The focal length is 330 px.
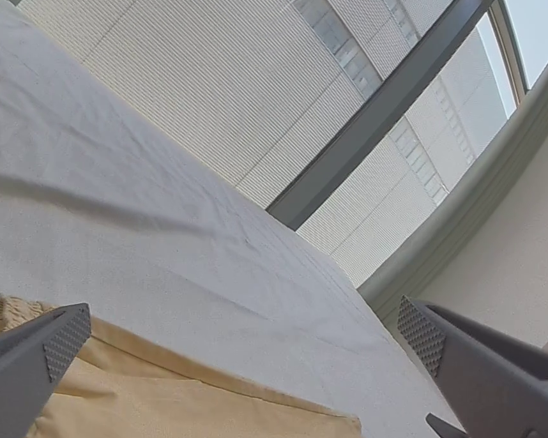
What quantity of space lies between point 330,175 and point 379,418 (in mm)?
1000

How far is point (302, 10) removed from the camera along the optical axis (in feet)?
3.51

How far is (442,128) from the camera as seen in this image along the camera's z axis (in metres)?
1.57

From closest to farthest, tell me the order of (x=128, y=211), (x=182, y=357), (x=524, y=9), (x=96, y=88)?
(x=182, y=357), (x=128, y=211), (x=96, y=88), (x=524, y=9)

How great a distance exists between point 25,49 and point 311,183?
1164mm

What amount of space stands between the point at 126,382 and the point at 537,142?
246.1cm

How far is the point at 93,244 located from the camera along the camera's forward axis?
0.32 meters

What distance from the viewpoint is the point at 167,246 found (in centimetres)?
46.3

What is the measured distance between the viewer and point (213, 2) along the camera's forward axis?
92.3 cm

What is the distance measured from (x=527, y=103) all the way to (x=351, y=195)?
4.165 feet

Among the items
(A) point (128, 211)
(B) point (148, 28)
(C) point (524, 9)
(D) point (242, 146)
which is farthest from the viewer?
(C) point (524, 9)

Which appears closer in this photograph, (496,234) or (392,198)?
(392,198)

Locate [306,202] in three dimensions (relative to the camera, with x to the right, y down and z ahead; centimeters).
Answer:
(13.6, -6.9, 141.1)

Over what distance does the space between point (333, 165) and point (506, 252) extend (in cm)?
128.3

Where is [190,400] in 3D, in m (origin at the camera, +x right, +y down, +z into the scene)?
(-0.070, 0.165, 0.281)

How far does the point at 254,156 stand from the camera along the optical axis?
1332 mm

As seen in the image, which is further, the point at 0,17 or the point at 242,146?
the point at 242,146

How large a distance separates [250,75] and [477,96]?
1297 mm

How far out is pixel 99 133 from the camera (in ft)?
1.79

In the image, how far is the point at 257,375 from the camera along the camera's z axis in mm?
397

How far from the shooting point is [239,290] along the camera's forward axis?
0.55 m

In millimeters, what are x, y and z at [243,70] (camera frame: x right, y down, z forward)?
(-107, -534, 1108)
